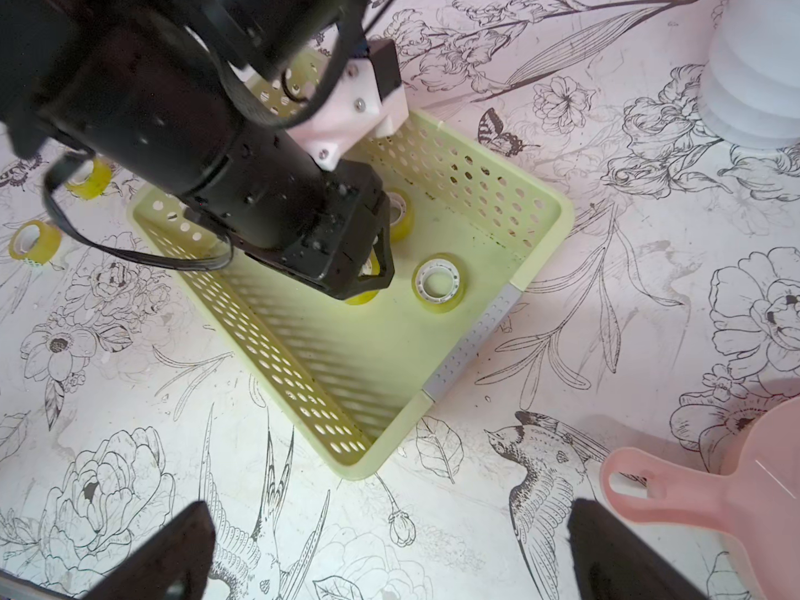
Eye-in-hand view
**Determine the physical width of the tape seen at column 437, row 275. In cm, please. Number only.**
4.0

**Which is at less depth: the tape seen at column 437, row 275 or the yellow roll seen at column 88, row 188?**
tape

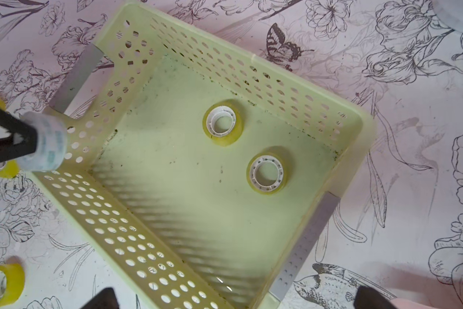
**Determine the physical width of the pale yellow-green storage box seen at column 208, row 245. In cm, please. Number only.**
21.0

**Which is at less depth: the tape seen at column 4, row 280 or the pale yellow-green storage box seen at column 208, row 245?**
pale yellow-green storage box

